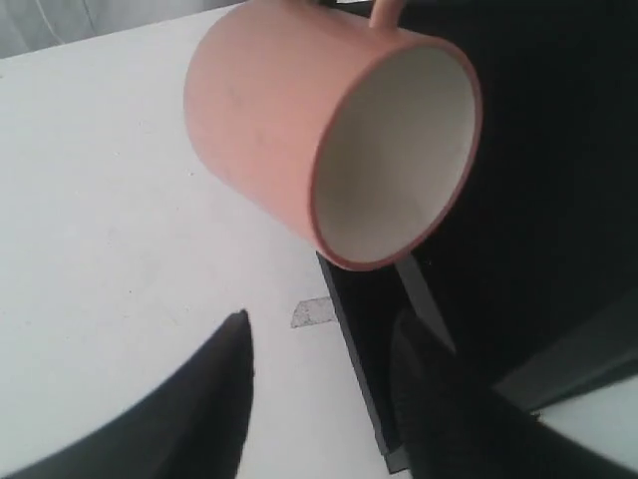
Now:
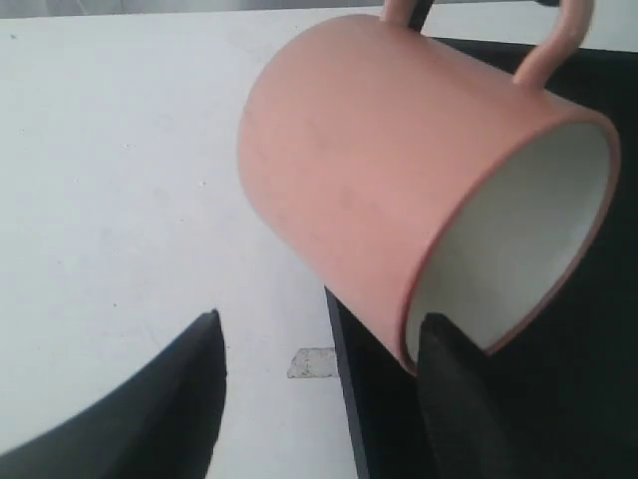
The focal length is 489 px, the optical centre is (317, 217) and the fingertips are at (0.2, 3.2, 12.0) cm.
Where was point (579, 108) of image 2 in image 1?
[424, 37]
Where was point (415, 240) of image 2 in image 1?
[306, 155]
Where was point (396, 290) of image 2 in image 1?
[302, 195]
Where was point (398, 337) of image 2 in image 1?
[315, 234]
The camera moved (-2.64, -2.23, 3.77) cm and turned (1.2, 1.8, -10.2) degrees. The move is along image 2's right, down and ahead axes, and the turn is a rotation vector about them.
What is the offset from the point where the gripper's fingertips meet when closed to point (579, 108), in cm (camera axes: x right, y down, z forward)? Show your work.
In image 1: (424, 37)
Lens distortion: small
With the camera's turn undone = (424, 37) rotated by (-1.2, -1.8, 10.2) degrees = (436, 70)
Parallax in x = 436 − 579 = -143 px
Pixels from centre = 436 − 317 = 119 px
Depth = (focal length × move right − pixels from centre × move ahead) / parallax = (489 × (-2.64) − 119 × 3.77) / (-143) = (-1290.96 − 448.63) / (-143) = -1739.59 / (-143) = 12.2 cm
Right of the camera = (x − centre x) × depth / focal length = (579 − 317) × 12.2 / 489 = 6.5 cm
Down from the camera = (y − centre y) × depth / focal length = (108 − 217) × 12.2 / 489 = -2.7 cm
Offset = (right, down, depth) − fingertips = (6.5, -2.7, 12.2) − (0.2, 3.2, 12.0) = (6.3, -5.9, 0.2) cm
Would the fingertips close on that exact spot? no
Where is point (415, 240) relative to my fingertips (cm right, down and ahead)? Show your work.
In image 1: (306, 155)
Lens distortion: small
With the camera's turn undone = (306, 155) rotated by (-1.2, -1.8, 10.2) degrees = (301, 163)
Parallax in x = 301 − 415 = -114 px
Pixels from centre = 301 − 317 = -16 px
Depth = (focal length × move right − pixels from centre × move ahead) / parallax = (489 × (-2.64) − (-16) × 3.77) / (-114) = (-1290.96 − (-60.32)) / (-114) = -1230.64 / (-114) = 10.8 cm
Right of the camera = (x − centre x) × depth / focal length = (415 − 317) × 10.8 / 489 = 2.2 cm
Down from the camera = (y − centre y) × depth / focal length = (240 − 217) × 10.8 / 489 = 0.5 cm
Offset = (right, down, depth) − fingertips = (2.2, 0.5, 10.8) − (0.2, 3.2, 12.0) = (2.0, -2.7, -1.2) cm
Would the fingertips close on that exact spot? no
